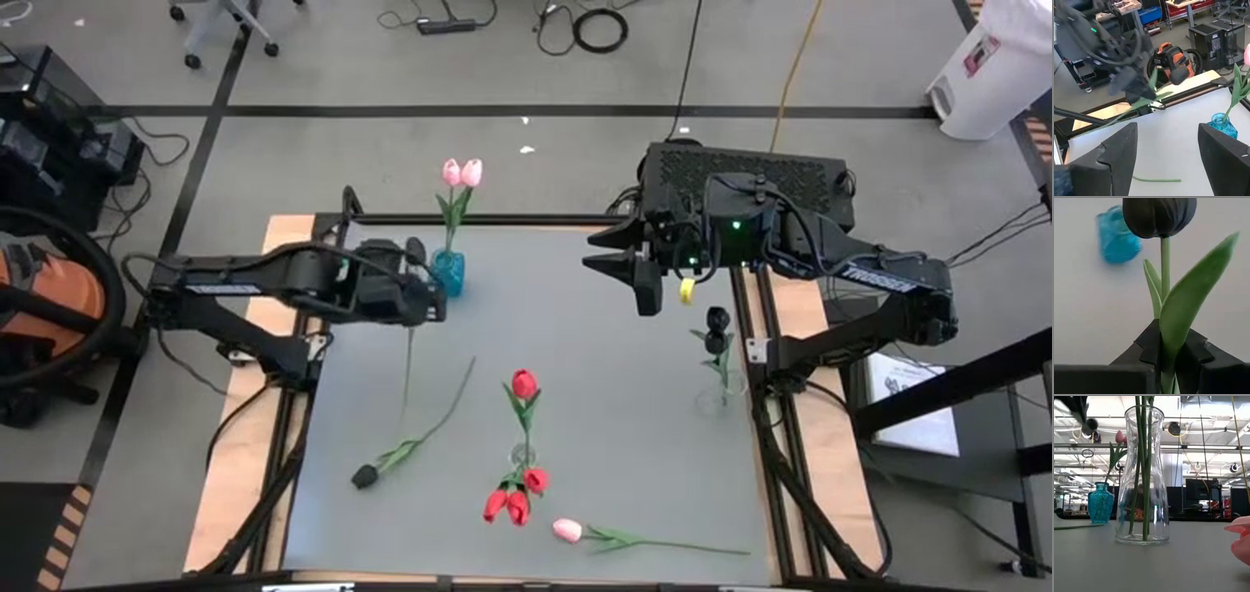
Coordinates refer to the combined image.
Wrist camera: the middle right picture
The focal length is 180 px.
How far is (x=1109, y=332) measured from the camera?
337 mm

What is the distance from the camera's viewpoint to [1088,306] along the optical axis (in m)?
0.331

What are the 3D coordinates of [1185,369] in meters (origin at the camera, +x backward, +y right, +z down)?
(-0.073, 0.014, 0.031)

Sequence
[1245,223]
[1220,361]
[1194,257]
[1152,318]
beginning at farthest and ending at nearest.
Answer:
[1245,223] → [1194,257] → [1152,318] → [1220,361]

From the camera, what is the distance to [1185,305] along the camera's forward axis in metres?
0.076

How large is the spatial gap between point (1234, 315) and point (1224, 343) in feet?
0.237

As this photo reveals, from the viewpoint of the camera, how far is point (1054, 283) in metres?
0.318

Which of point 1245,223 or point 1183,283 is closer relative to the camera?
point 1183,283

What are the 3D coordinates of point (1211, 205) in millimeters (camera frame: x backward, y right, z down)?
(-449, 150, -228)

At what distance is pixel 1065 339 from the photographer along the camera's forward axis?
31.1cm

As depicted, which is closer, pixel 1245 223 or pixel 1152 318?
pixel 1152 318

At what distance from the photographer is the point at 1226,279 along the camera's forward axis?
434mm

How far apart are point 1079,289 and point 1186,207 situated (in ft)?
0.959

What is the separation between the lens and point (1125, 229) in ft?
0.830

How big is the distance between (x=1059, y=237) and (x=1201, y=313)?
33.4 centimetres

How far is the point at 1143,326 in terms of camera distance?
359 mm
